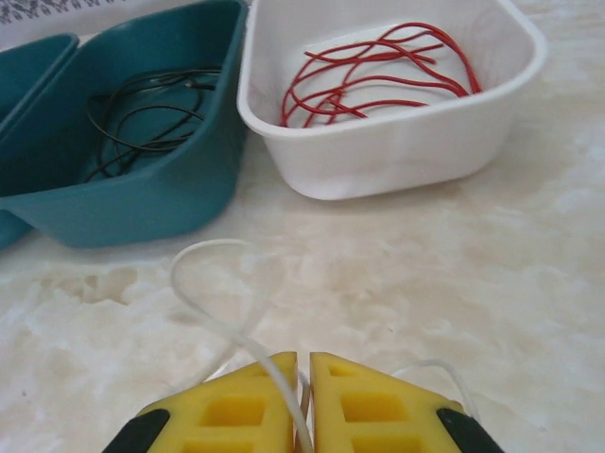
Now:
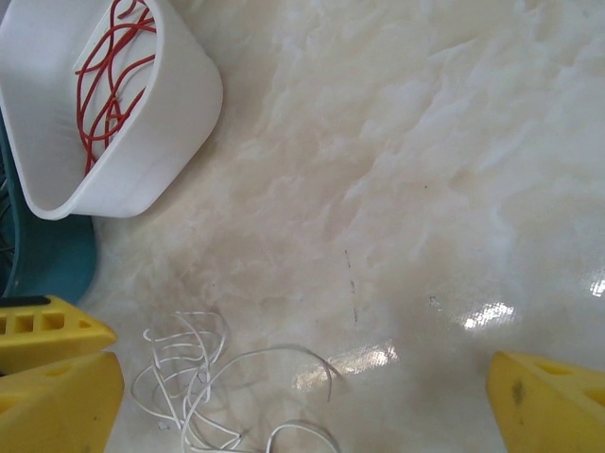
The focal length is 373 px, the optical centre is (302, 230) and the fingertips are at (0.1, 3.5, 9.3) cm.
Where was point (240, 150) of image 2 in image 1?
[494, 212]
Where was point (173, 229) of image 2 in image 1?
[353, 239]
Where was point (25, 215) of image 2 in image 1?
[226, 110]
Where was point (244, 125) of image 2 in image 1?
[507, 193]
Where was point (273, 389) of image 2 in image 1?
out of view
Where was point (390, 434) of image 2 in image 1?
out of view
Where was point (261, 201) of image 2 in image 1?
[509, 277]
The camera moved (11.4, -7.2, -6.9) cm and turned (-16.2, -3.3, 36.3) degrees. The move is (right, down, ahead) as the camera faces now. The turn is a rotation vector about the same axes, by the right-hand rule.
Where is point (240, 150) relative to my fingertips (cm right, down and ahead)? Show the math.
Same point in image 1: (494, 212)
Lens distortion: small
Without the rotation = (494, 212) rotated by (16.2, 3.3, -36.3) degrees = (452, -30)
Parallax in x = 452 - 240 = 212 px
Pixels from centre = 452 - 302 = 150 px
Depth = (focal length * move right - pixels from centre * move ahead) / parallax = (373 * 11.4 - 150 * (-6.9)) / 212 = (4252.2 - (-1035)) / 212 = 5287.2 / 212 = 24.9 cm
Right of the camera = (x - centre x) * depth / focal length = (240 - 302) * 24.9 / 373 = -4.1 cm
Down from the camera = (y - centre y) * depth / focal length = (150 - 230) * 24.9 / 373 = -5.3 cm
Offset = (right, down, depth) - fingertips = (-4.1, -5.3, 24.9) - (0.1, 3.5, 9.3) = (-4.2, -8.8, 15.6) cm
Between the fingers? no
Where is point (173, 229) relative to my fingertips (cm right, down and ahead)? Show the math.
Same point in image 1: (353, 239)
Lens distortion: small
Without the rotation = (353, 239) rotated by (16.2, 3.3, -36.3) degrees = (338, 97)
Parallax in x = 338 - 173 = 165 px
Pixels from centre = 338 - 302 = 36 px
Depth = (focal length * move right - pixels from centre * move ahead) / parallax = (373 * 11.4 - 36 * (-6.9)) / 165 = (4252.2 - (-248.4)) / 165 = 4500.6 / 165 = 27.3 cm
Right of the camera = (x - centre x) * depth / focal length = (173 - 302) * 27.3 / 373 = -9.4 cm
Down from the camera = (y - centre y) * depth / focal length = (229 - 230) * 27.3 / 373 = -0.1 cm
Offset = (right, down, depth) - fingertips = (-9.4, -0.1, 27.3) - (0.1, 3.5, 9.3) = (-9.5, -3.6, 18.0) cm
Between the fingers? no
